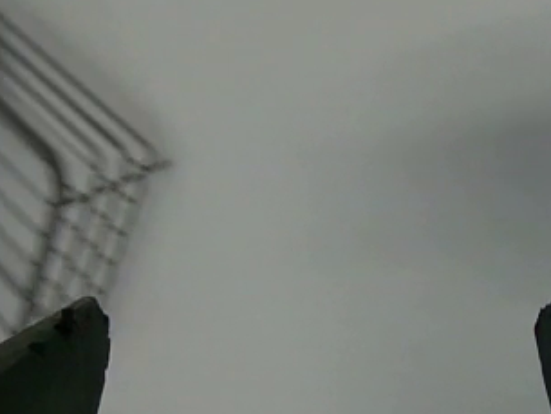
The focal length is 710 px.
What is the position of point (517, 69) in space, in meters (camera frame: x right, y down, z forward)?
(0.119, -0.067, 0.339)

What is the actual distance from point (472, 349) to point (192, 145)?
22.4cm

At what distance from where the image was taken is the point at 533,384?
0.375 meters

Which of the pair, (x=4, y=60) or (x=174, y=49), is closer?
(x=174, y=49)

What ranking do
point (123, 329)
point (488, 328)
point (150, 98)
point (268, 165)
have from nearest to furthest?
point (488, 328) → point (268, 165) → point (150, 98) → point (123, 329)

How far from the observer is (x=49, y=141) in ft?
1.868

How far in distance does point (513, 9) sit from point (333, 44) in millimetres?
105

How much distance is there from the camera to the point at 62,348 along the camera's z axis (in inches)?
4.90

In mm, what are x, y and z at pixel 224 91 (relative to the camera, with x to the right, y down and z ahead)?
(-31, -73, 453)

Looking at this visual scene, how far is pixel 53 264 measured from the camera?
2.002 feet

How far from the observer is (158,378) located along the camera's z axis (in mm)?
566

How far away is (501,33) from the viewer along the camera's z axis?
1.115 feet

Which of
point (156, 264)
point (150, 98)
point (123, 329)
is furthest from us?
point (123, 329)

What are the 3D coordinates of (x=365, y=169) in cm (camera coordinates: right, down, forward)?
(5.2, -2.2, 40.5)

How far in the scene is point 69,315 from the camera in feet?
0.434

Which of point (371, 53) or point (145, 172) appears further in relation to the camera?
point (145, 172)

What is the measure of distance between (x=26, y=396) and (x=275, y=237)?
0.350 metres

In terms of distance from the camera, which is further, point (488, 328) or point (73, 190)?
point (73, 190)

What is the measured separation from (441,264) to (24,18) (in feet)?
1.211

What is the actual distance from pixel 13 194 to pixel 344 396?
1.106ft

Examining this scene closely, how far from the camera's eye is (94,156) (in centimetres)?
54.2

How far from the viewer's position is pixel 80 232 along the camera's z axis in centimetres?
57.6

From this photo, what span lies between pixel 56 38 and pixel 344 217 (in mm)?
265
